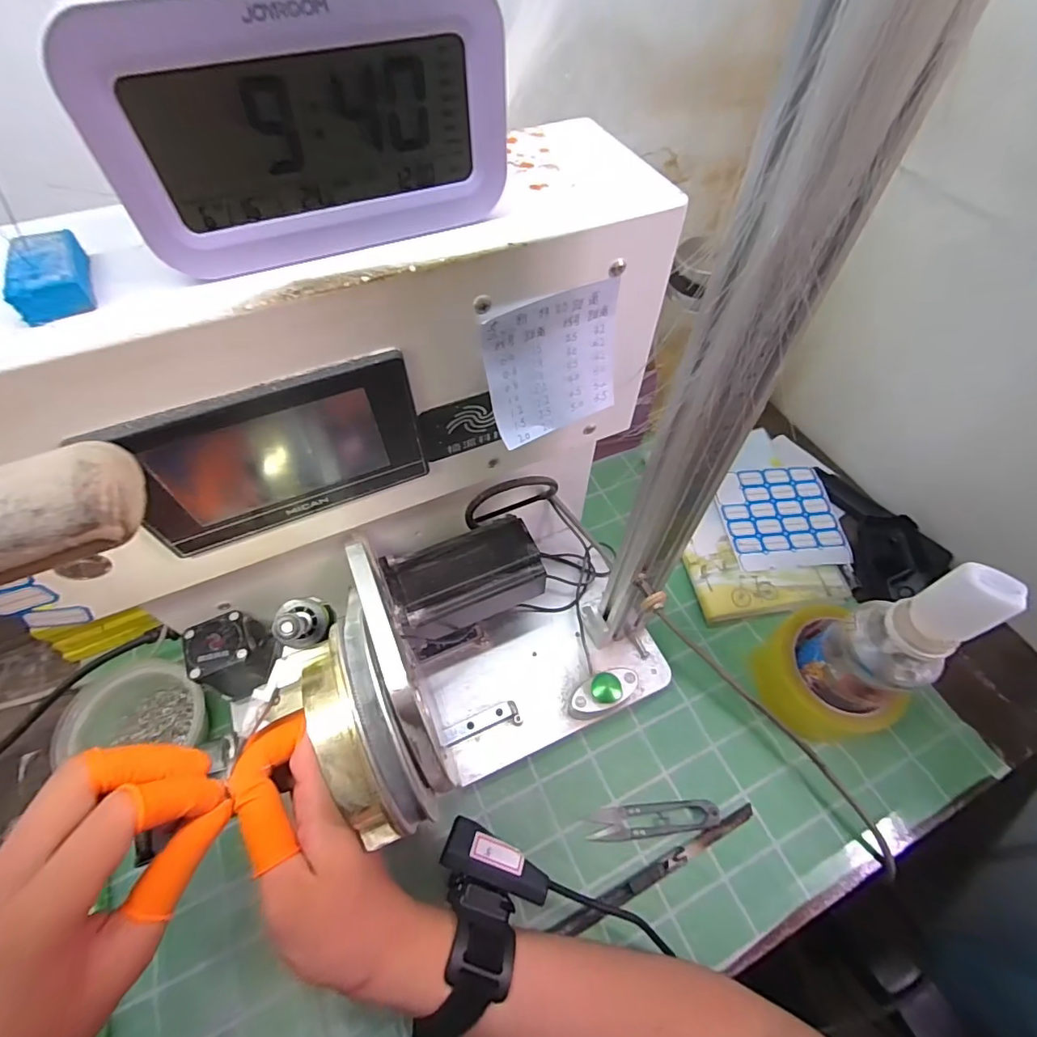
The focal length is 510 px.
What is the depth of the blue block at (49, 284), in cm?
18.4
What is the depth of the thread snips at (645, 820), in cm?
39.1
